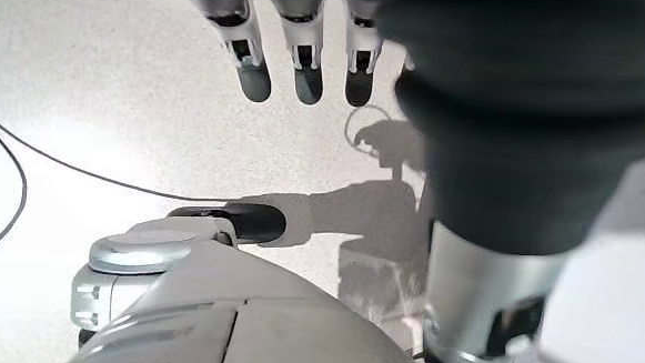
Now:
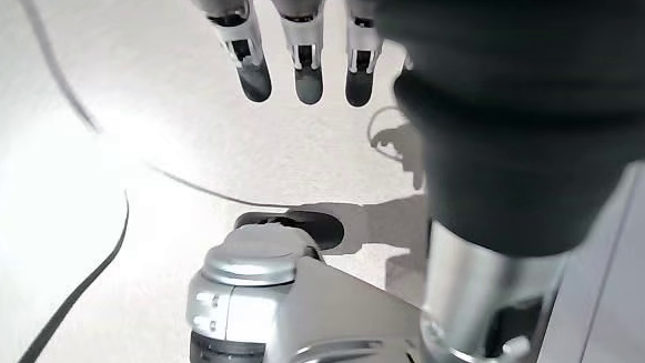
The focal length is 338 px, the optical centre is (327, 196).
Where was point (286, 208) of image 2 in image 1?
[226, 201]
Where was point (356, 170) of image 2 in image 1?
[296, 158]
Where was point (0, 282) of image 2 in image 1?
out of view
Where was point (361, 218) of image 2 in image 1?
[304, 206]
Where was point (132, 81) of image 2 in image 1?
[42, 77]
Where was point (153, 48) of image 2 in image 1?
[64, 40]
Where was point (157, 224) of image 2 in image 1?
[80, 229]
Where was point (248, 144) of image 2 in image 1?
[177, 138]
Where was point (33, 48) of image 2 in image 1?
out of view
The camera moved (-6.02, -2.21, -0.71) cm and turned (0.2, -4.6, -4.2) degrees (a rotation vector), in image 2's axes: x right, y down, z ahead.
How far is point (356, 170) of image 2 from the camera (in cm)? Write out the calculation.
In image 1: (296, 158)
Lens distortion: small
Corrected for the turn = (296, 158) rotated by (-0.2, 4.6, 4.2) degrees = (326, 158)
Shift in x = 326 - 356 = -30 px
Pixels from centre = 326 - 327 = -1 px
Depth = (focal length · move right - pixels from centre · move ahead) / shift = (338 · (-6.02) - (-1) · (-0.71)) / (-30) = (-2034.76 - 0.71) / (-30) = -2035.47 / (-30) = 67.8 cm
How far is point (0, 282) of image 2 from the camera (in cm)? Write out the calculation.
In image 1: out of view, so can't triangulate
Estimated depth ≈ 53.3 cm
